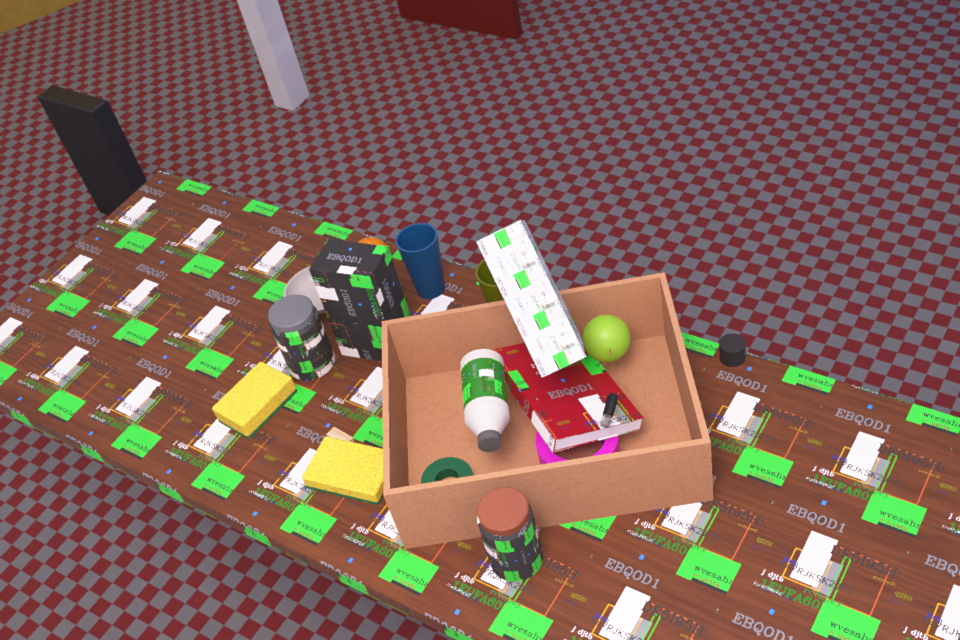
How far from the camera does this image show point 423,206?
3110 mm

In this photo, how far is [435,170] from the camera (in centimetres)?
321.3

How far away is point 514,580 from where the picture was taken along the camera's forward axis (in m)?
1.386

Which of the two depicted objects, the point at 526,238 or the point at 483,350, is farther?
the point at 483,350

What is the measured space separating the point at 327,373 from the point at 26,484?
4.278ft

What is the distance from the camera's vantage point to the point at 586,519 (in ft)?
4.717

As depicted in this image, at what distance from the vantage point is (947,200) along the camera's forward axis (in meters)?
2.772

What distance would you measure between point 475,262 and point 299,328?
1.333 meters

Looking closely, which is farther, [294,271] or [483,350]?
[294,271]

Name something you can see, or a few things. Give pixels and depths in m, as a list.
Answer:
- box (358, 294): 1.594 m

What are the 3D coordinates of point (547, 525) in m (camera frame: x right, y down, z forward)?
(0.086, 0.263, 1.441)

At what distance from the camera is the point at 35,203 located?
3445 mm

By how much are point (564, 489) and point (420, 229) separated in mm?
530

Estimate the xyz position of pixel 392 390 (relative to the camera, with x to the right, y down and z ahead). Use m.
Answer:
(-0.118, 0.095, 1.523)

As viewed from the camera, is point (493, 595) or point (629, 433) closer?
point (493, 595)

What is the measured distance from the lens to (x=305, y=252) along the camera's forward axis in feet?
6.249

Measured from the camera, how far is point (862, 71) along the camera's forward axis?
3187mm

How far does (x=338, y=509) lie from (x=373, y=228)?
1645 millimetres
